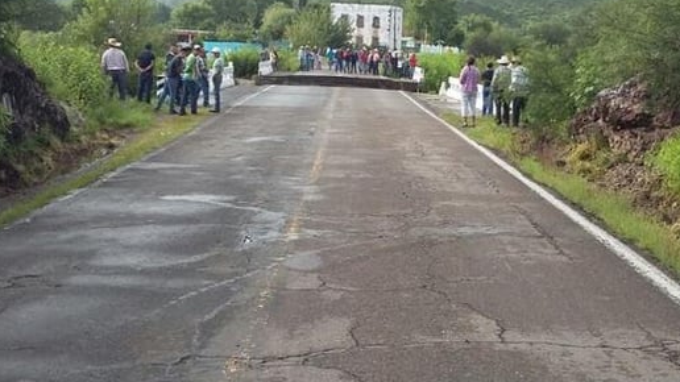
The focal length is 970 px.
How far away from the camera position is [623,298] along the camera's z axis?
23.9 feet

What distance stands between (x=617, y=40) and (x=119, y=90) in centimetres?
1381

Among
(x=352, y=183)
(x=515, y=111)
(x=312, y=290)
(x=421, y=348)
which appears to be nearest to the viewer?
(x=421, y=348)

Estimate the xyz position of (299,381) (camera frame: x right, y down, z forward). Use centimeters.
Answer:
(-22, 105, 544)

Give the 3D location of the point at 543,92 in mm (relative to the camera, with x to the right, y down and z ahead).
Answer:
(4108, -1979, 19260)

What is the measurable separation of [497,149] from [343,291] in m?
12.2

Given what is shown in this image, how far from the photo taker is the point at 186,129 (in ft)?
70.4

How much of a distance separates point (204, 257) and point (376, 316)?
243 cm

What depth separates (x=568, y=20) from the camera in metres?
26.5

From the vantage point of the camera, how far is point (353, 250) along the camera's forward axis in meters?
8.95

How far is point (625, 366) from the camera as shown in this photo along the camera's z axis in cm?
569

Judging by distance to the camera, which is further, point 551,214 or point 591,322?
point 551,214

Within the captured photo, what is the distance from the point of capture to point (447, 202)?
39.4 feet

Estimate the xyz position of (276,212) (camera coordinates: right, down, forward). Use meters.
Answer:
(-0.71, 0.24, 11.03)

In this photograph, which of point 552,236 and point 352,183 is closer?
point 552,236

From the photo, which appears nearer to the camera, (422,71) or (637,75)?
(637,75)

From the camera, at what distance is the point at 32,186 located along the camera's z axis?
43.3 ft

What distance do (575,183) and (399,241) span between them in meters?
5.22

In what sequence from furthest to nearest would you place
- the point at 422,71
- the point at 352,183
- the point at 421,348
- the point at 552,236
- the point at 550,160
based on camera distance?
the point at 422,71 > the point at 550,160 > the point at 352,183 > the point at 552,236 > the point at 421,348

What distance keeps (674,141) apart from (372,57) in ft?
184

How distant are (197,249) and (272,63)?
49.0m

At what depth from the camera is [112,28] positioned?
119ft

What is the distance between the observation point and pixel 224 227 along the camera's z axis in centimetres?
1013
